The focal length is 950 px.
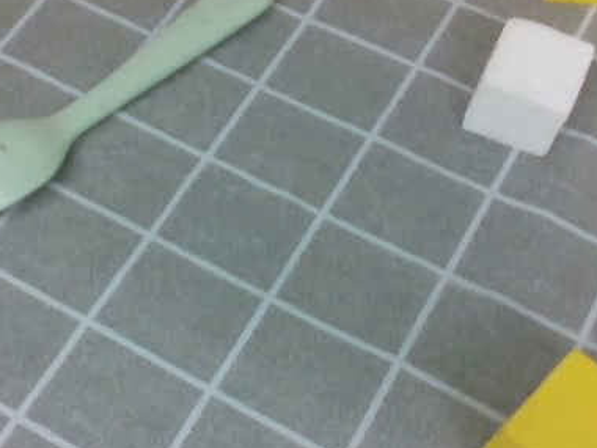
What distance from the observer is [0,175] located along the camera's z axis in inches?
12.53

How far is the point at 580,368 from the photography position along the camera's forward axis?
0.28m

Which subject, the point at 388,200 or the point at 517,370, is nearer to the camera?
the point at 517,370

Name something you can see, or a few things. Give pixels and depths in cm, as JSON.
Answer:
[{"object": "yellow cube", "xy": [571, 428], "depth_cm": 26.9}]

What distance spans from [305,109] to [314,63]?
2.2 cm

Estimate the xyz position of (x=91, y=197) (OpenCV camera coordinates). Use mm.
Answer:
(-73, -10, 334)

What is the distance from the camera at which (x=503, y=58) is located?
34.5cm

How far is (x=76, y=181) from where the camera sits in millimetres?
337

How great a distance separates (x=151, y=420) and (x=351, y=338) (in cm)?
7.1

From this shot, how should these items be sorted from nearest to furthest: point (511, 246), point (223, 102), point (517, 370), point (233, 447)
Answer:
point (233, 447)
point (517, 370)
point (511, 246)
point (223, 102)

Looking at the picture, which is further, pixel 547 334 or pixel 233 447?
pixel 547 334

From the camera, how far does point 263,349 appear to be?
0.31 meters

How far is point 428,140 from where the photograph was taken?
358mm

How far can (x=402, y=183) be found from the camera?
13.69 inches

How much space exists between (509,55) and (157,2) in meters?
0.14

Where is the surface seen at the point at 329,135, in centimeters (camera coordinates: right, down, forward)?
(1.1, -3.2, 35.6)

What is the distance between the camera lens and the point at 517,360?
316 mm

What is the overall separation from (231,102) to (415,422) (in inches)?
5.41
